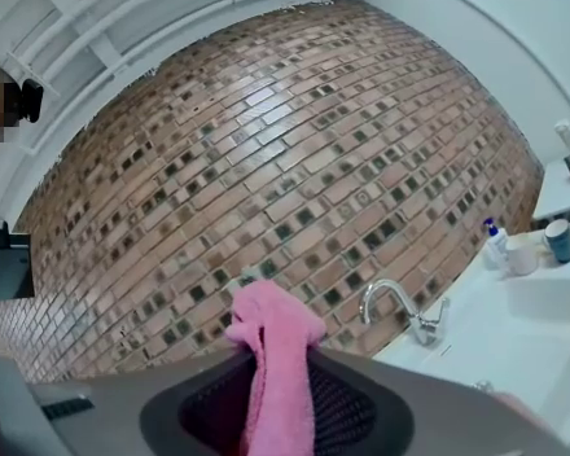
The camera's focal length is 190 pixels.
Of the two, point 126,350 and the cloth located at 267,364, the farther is point 126,350.
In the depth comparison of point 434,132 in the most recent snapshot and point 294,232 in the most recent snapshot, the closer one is point 294,232 in the most recent snapshot.
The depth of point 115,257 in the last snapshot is 586 mm.
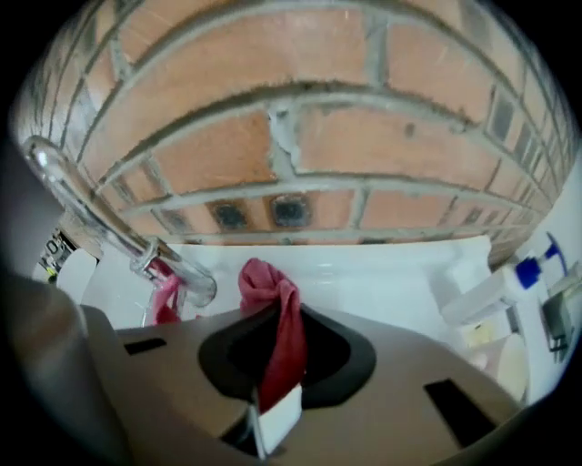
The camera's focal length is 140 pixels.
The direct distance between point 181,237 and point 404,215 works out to 307 mm.
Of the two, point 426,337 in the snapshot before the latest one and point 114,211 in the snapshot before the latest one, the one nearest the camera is point 426,337 in the snapshot before the latest one.
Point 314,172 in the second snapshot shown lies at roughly 99 mm from the camera.
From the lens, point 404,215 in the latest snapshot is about 125 mm away.
